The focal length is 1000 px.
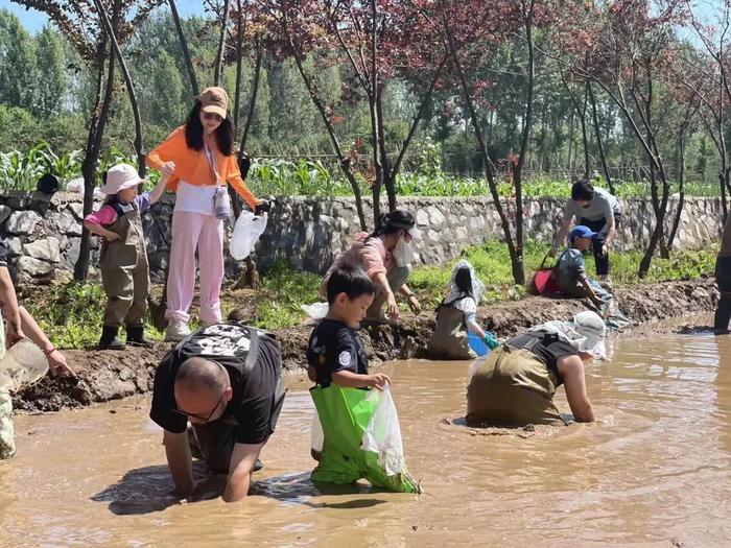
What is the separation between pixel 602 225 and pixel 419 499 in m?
8.15

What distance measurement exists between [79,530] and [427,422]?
116 inches

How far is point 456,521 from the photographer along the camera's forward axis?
14.2 ft

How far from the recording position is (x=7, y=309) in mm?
5270

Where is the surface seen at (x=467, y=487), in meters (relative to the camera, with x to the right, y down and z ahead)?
(0.50, 1.05, 4.89)

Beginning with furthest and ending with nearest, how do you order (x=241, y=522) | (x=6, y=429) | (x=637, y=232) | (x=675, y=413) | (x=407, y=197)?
1. (x=637, y=232)
2. (x=407, y=197)
3. (x=675, y=413)
4. (x=6, y=429)
5. (x=241, y=522)

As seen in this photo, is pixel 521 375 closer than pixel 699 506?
No

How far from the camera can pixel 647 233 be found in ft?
75.3

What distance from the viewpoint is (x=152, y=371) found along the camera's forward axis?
761 cm

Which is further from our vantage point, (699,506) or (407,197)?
(407,197)

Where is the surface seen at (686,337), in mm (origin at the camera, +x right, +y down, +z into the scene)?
(3683, 731, 11453)

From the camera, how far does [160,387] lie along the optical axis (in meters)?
4.52

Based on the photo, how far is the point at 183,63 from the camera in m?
58.2

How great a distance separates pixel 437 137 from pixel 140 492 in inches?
1539

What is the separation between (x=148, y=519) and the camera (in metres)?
4.34

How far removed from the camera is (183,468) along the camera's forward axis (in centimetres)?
467

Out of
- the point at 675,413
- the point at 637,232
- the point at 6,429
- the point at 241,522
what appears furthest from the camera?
the point at 637,232

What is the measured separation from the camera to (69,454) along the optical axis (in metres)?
5.58

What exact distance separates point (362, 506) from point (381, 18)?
32.4 feet

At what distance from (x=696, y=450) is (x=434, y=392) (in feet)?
8.30

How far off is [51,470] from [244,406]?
1343 mm

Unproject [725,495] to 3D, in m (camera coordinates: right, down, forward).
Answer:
(1.69, 1.04, 4.70)

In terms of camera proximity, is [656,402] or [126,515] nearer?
[126,515]
